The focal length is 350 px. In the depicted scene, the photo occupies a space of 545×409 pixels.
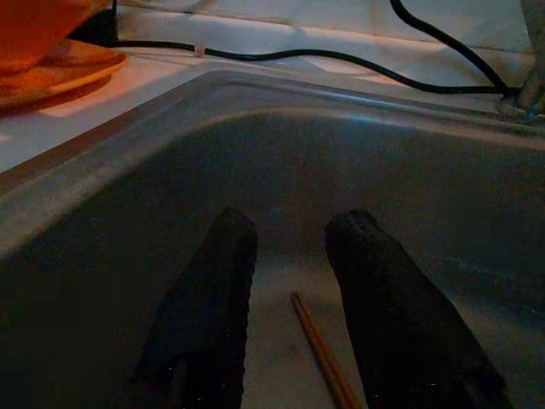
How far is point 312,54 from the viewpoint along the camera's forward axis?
0.316m

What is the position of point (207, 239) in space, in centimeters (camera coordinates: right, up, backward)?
(-1.5, -0.9, -8.6)

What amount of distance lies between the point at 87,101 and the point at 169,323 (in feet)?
0.666

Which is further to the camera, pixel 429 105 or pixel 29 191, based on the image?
pixel 429 105

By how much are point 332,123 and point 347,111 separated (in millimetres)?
13

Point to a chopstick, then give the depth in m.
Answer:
[320, 359], 0.278 m

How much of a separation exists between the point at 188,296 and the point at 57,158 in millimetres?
101

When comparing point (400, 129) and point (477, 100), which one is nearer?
point (400, 129)

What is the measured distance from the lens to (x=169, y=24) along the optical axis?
0.341 metres

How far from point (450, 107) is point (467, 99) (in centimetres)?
6.4

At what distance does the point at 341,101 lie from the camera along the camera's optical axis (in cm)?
24.2

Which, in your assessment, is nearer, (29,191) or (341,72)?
(29,191)

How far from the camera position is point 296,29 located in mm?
315

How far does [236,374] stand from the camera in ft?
0.209

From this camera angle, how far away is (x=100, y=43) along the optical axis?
0.336m

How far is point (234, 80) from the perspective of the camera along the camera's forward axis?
256mm

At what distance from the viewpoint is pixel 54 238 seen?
0.112 m

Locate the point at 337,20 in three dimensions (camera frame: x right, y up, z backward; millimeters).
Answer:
(60, 158, -302)
